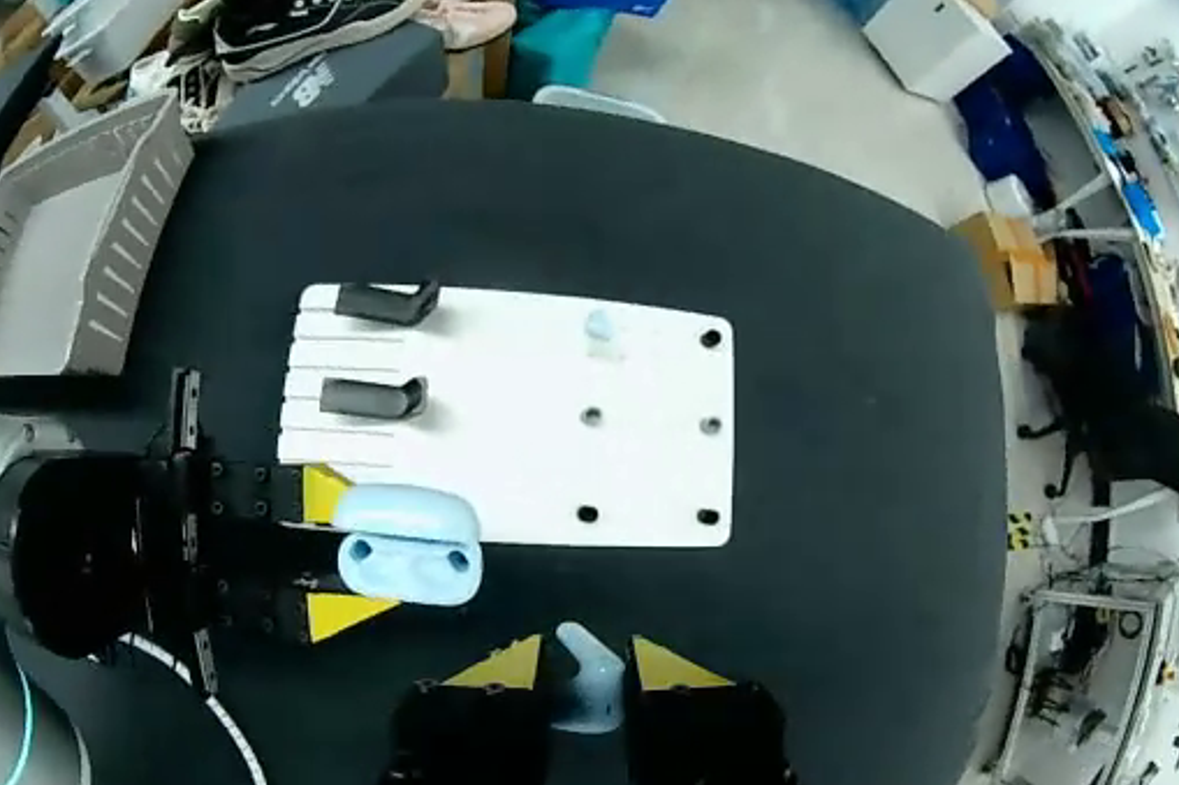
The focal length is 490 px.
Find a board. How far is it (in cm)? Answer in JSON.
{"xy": [513, 457], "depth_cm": 29.5}
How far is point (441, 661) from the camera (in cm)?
28.4
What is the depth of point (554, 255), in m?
0.32
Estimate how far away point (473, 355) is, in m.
0.29
